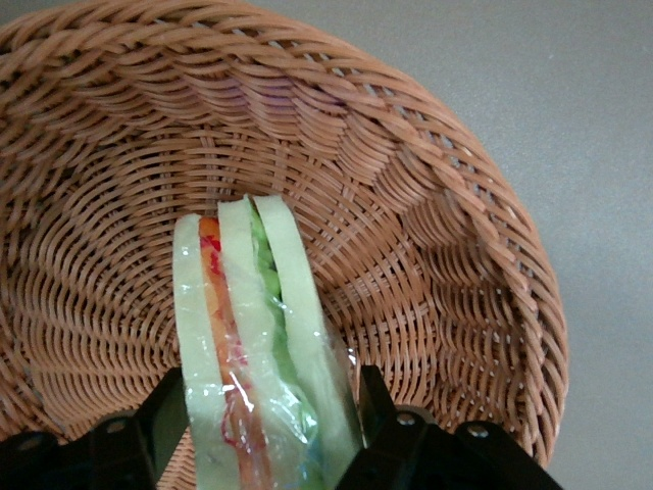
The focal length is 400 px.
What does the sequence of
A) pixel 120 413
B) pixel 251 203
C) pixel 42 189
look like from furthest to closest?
pixel 42 189
pixel 251 203
pixel 120 413

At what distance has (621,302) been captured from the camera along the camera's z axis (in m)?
0.199

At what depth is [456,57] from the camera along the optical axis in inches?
6.79

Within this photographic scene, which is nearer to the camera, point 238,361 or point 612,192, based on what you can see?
point 238,361

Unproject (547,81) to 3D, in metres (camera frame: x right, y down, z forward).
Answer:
(0.096, -0.075, 0.173)

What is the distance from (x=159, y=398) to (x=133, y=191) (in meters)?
0.095

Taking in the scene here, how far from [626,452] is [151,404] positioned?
0.827ft

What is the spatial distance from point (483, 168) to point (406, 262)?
0.063 meters

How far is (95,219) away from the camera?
182 millimetres

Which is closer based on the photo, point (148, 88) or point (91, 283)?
point (148, 88)

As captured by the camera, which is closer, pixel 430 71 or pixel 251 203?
pixel 251 203

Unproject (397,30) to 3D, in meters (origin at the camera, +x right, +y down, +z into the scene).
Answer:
(0.030, -0.096, 0.171)

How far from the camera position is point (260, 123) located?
16.5 cm

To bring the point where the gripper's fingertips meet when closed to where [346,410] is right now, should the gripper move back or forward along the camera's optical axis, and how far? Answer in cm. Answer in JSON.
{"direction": "back", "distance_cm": 3.6}

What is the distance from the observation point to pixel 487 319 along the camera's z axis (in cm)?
16.3

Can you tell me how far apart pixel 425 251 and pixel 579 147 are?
0.280 feet

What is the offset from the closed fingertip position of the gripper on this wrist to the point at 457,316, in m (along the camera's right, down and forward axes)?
(0.070, -0.022, 0.016)

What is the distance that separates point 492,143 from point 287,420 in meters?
0.147

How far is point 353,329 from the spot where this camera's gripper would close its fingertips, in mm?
42

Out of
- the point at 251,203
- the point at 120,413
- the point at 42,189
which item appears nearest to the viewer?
the point at 120,413

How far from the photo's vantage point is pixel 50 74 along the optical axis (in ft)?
0.447

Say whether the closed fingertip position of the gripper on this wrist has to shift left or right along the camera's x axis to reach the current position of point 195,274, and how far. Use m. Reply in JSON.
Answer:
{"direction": "left", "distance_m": 0.033}

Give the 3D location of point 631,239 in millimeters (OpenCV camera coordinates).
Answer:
(146, -5, 190)

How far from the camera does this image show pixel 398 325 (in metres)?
0.192

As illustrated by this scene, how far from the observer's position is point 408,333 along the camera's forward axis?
0.193 m

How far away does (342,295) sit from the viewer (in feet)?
0.626

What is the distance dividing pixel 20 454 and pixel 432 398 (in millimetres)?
168
